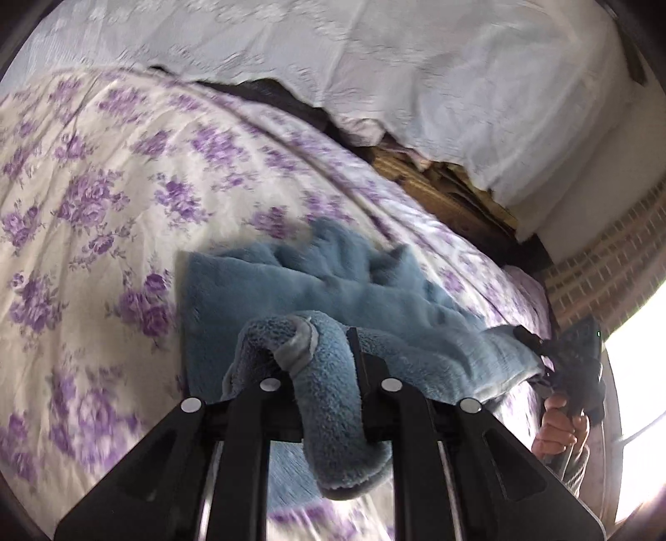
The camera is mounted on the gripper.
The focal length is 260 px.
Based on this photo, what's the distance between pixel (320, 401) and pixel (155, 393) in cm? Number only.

12

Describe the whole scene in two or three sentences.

A soft blue fabric item lies on a cream cloth with a purple floral print, and black gripper jaws in the foreground hold a bunched part of it. At the right, a hand holds another black device at the far end of the blue fabric. White patterned fabric hangs across the top, and bright light comes in at the right edge.

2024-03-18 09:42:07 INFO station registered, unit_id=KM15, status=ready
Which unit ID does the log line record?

The log line records the unit ID KM15.

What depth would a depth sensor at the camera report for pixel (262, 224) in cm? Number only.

25

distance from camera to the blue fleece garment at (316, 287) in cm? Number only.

21

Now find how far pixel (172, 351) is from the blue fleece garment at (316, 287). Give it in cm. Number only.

12

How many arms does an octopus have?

An octopus has eight arms.

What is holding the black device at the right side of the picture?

A person's hand is holding it.

